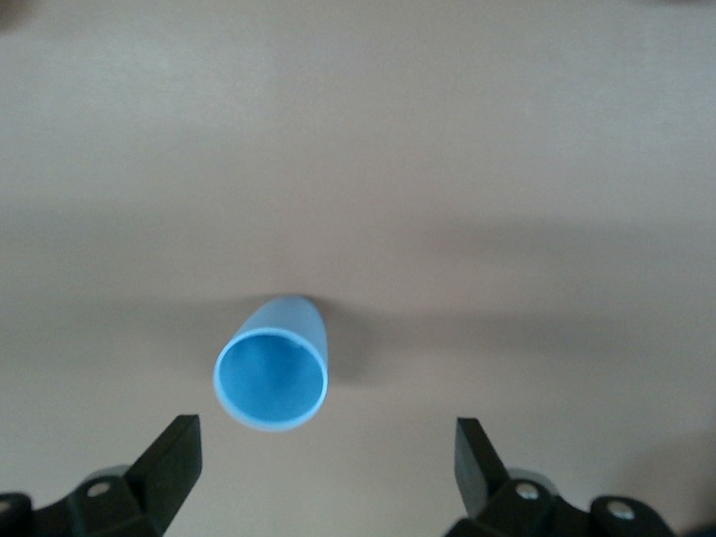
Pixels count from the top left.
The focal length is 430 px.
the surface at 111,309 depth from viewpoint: 40.0 cm
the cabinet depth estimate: cabinet not visible
